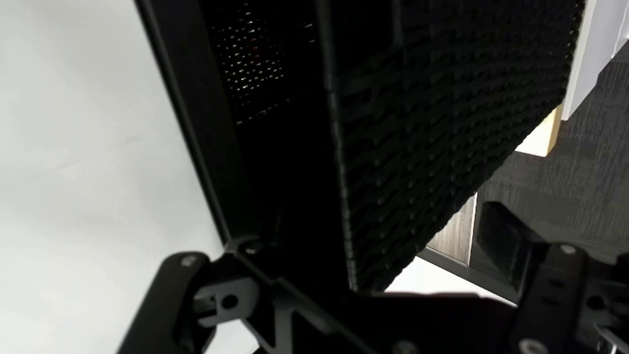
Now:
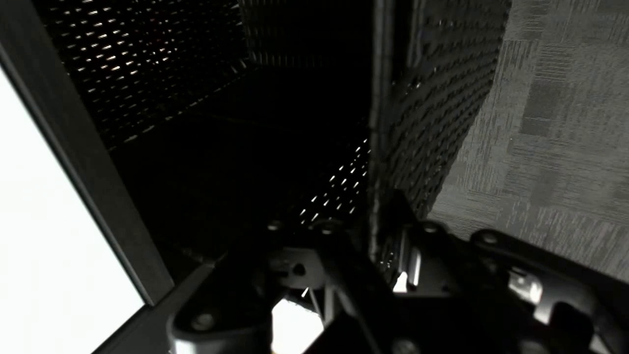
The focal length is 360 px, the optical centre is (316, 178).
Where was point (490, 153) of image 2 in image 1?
[613, 192]
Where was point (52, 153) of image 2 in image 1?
[198, 178]
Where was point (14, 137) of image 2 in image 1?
[166, 160]
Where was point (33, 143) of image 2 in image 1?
[182, 167]
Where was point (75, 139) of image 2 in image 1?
[222, 164]
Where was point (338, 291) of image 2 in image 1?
on the gripper
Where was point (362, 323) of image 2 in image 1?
on the gripper
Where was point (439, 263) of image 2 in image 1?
on the gripper
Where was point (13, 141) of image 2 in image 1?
[165, 164]
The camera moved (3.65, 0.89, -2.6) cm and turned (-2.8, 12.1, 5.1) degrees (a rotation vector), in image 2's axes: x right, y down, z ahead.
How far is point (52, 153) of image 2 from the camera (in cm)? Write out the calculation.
In image 1: (198, 178)
Lens distortion: small
Without the rotation = (198, 178) rotated by (2.8, -12.1, -5.1) degrees = (106, 175)
Parallax in x = 106 − 52 = 54 px
Pixels from centre = 106 − 316 = -210 px
Depth = (focal length × move right − pixels from centre × move ahead) / parallax = (360 × 3.65 − (-210) × (-2.6)) / 54 = (1314 − 546) / 54 = 768 / 54 = 14.2 cm
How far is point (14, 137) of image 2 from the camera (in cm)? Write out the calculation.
In image 1: (166, 160)
Lens distortion: small
Without the rotation = (166, 160) rotated by (2.8, -12.1, -5.1) degrees = (64, 158)
Parallax in x = 64 − 14 = 50 px
Pixels from centre = 64 − 316 = -252 px
Depth = (focal length × move right − pixels from centre × move ahead) / parallax = (360 × 3.65 − (-252) × (-2.6)) / 50 = (1314 − 655.2) / 50 = 658.8 / 50 = 13.2 cm
